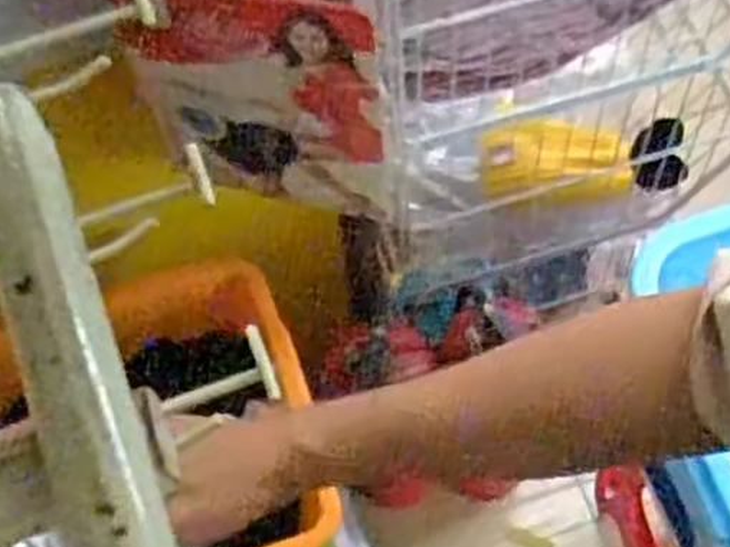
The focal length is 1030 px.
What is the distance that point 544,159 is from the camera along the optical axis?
1.21 metres

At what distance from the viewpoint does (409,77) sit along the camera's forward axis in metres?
0.95

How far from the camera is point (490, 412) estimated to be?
0.50 metres

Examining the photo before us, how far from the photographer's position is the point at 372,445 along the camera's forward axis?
508 mm

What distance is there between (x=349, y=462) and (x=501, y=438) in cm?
7.8

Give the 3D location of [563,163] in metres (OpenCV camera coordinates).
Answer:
(0.240, -0.127, 1.219)

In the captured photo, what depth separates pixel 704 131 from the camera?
114.7 cm

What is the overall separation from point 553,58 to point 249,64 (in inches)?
14.28

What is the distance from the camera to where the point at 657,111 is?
1.23 m

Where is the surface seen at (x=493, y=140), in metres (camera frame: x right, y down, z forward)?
(0.151, -0.148, 1.183)

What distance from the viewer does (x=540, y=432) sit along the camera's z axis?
1.656 ft

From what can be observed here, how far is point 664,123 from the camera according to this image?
1.20 meters

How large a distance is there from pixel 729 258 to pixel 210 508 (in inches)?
10.70

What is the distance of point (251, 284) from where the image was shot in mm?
923

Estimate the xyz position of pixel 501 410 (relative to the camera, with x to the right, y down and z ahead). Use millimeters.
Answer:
(70, 69, 503)
